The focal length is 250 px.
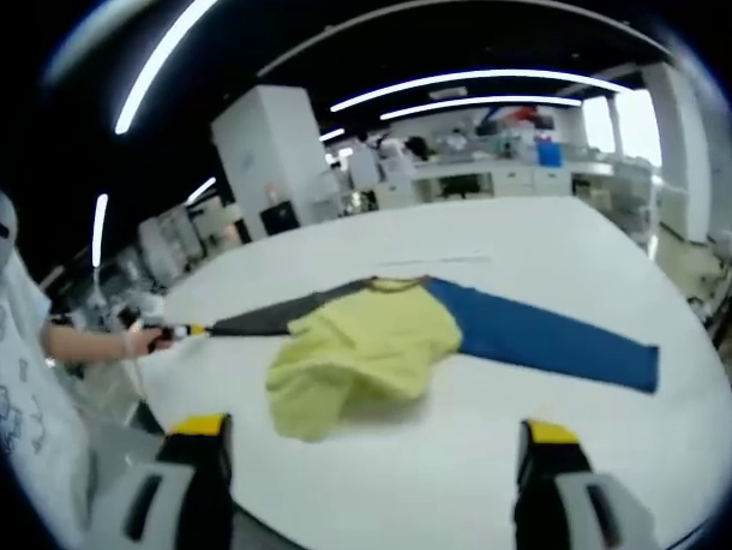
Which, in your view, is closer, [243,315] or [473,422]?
[473,422]

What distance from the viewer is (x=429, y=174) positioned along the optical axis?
2.37m

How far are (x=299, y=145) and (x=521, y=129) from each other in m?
5.53

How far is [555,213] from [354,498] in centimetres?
93.8

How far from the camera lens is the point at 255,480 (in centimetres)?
19.9

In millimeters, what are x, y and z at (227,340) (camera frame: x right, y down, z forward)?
(-329, 147, 516)

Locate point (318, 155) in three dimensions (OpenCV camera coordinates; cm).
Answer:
(-64.1, -163.6, 311.8)

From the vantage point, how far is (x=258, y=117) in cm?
231.4

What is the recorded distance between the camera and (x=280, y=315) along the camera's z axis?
0.54 m

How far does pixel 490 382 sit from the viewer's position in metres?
0.25

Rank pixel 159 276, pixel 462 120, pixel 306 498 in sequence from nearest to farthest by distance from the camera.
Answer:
pixel 306 498 < pixel 159 276 < pixel 462 120

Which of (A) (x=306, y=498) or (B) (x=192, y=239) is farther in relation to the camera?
(B) (x=192, y=239)

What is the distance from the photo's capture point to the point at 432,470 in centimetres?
17.9

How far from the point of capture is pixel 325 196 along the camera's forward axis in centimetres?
278.9

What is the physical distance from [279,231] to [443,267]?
257.4cm

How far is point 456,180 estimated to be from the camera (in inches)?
119.81

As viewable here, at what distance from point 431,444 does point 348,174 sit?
278.9 cm

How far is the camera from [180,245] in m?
4.46

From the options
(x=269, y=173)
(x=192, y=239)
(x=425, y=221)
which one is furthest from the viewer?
(x=192, y=239)

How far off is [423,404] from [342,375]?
0.10m

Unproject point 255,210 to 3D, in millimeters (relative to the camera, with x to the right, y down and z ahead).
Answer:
(-1415, -849, 2945)

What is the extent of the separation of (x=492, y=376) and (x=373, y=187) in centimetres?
246.2

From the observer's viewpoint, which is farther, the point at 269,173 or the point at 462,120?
the point at 462,120
